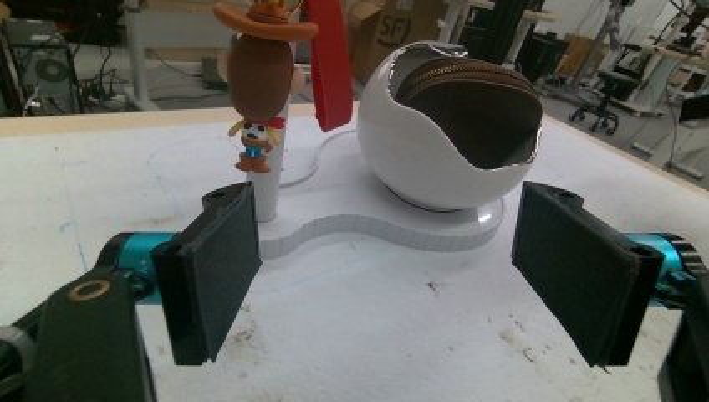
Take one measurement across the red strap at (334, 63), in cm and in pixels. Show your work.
Actual span ≈ 2.0 cm
Endpoints: (311, 66), (350, 62)
Span in pixels = √((350 - 311)² + (66 - 62)²) = 39 px
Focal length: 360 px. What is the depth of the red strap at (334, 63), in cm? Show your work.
Distance = focal length · actual span / span in pixels = 360 · 2.0 / 39 = 18.5 cm
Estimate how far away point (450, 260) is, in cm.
25.9
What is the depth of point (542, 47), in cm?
354.1
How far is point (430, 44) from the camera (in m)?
0.270
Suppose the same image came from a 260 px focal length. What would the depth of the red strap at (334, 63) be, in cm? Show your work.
Distance = focal length · actual span / span in pixels = 260 · 2.0 / 39 = 13.3 cm
